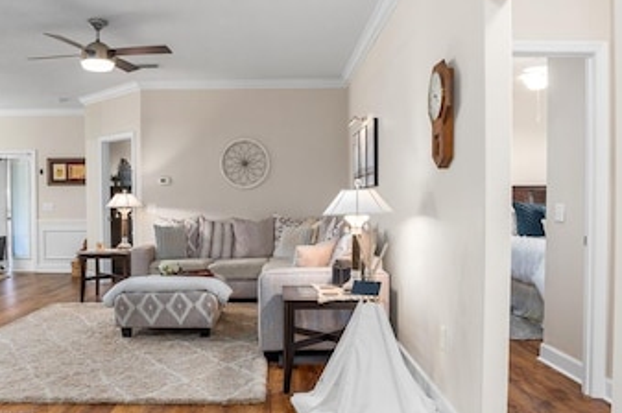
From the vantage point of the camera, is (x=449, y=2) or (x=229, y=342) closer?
(x=449, y=2)

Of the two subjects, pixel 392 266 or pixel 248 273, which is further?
pixel 248 273

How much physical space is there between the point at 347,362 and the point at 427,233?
900 mm

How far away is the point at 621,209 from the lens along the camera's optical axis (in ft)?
5.10

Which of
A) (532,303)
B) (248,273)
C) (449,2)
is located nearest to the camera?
(449,2)

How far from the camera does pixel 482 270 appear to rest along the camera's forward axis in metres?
2.54

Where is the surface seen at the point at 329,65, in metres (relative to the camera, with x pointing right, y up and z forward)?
(0.20, 1.64, 6.48)

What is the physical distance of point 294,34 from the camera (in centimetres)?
522

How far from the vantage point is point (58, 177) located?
896cm

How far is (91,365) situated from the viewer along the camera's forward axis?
3.97m

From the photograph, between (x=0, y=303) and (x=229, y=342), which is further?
(x=0, y=303)

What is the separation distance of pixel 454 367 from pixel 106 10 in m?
3.66

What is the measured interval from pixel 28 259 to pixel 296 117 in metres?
5.13

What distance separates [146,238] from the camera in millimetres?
7464

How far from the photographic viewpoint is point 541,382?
382 cm

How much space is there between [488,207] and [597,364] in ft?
5.46

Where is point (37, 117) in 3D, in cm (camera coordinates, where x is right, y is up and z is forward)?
(-448, 147, 891)

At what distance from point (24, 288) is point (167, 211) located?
87.6 inches

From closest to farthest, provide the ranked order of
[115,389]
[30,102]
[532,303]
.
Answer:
1. [115,389]
2. [532,303]
3. [30,102]

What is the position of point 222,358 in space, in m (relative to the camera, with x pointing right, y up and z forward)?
(-0.67, -1.13, 4.20)

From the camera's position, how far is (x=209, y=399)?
11.0 ft

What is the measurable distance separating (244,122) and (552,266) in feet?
14.6

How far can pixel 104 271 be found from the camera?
26.9 feet
